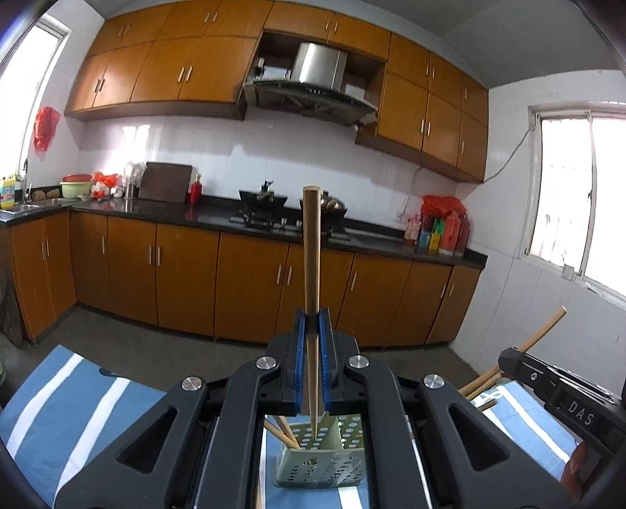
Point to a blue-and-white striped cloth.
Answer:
[74, 396]

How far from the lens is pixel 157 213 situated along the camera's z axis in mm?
1163

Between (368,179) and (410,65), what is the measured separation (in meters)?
1.037

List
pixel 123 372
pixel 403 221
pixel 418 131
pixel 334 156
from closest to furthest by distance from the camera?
1. pixel 123 372
2. pixel 418 131
3. pixel 334 156
4. pixel 403 221

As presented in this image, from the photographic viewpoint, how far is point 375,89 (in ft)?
4.714

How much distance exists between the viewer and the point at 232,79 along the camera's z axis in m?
1.145

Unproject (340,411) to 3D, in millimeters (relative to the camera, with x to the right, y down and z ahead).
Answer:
(9, 49, 64)

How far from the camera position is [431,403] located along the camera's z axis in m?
0.054

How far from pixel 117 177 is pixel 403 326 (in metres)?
2.495

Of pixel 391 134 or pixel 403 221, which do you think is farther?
pixel 403 221

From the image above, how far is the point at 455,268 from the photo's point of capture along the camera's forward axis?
1.554 metres

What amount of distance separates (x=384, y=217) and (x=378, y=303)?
79.2cm

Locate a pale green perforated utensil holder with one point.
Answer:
(317, 466)

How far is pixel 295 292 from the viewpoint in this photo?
54.05 inches

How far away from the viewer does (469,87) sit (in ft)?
4.605

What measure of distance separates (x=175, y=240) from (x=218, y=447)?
4.387 feet

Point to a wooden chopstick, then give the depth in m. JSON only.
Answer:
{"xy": [312, 251], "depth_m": 0.097}

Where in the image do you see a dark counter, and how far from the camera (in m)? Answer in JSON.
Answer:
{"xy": [196, 215], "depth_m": 1.277}

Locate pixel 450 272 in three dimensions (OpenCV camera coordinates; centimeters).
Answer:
(101.1, 13.4, 155.8)

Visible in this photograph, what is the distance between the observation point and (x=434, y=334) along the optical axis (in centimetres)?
169.3

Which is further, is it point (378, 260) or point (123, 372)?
point (378, 260)
